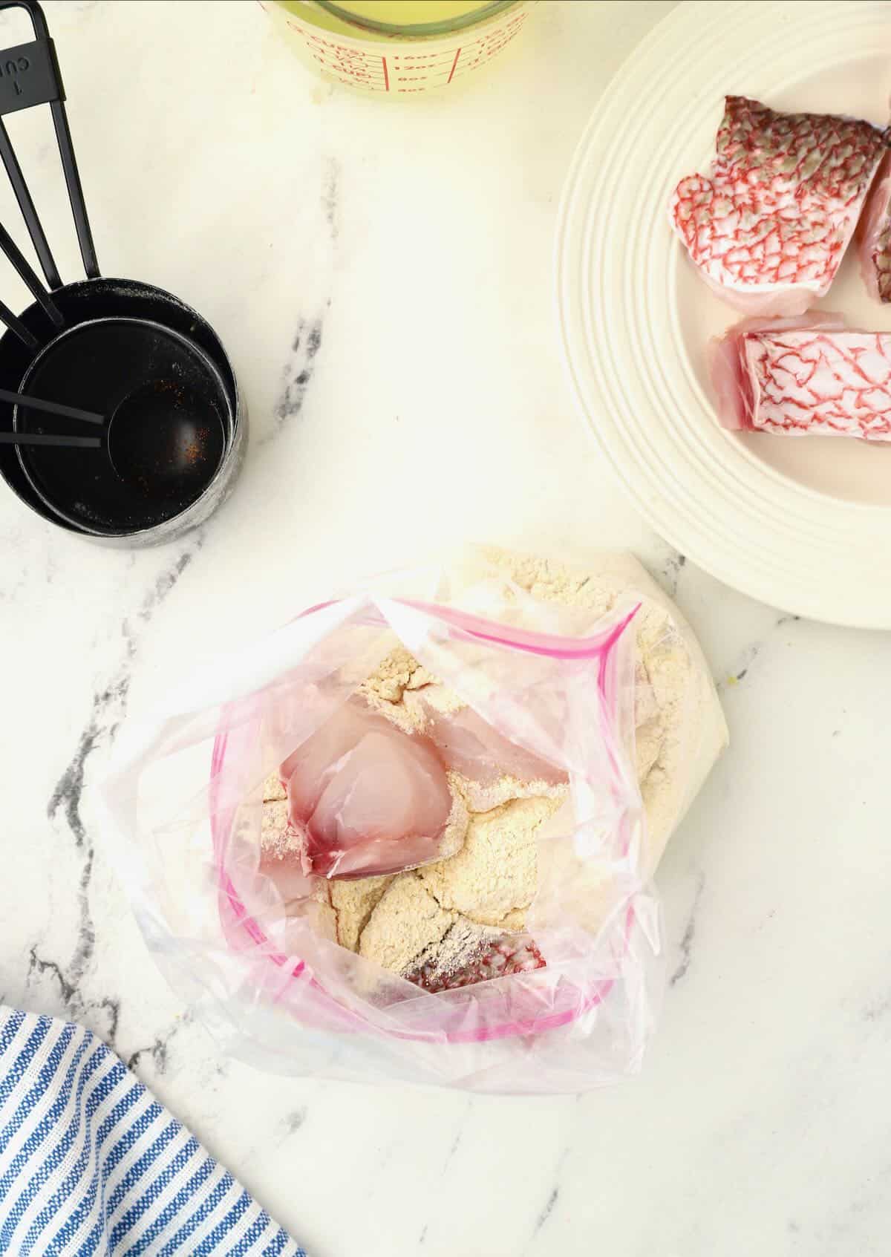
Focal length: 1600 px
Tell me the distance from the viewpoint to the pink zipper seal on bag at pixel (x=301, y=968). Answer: It's about 54.2 centimeters away.
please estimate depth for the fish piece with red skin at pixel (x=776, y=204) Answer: Depth: 58.8 centimeters.
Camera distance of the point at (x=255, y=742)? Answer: The point at (x=255, y=742) sits about 55.8 centimeters away.
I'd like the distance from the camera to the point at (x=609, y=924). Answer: About 53.6 centimeters.
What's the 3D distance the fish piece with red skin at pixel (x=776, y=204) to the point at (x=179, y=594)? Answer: Around 26.8 centimeters.
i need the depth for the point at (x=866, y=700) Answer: About 60.7 centimeters from the camera.
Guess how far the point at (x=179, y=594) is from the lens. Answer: About 62.0 centimeters from the camera.
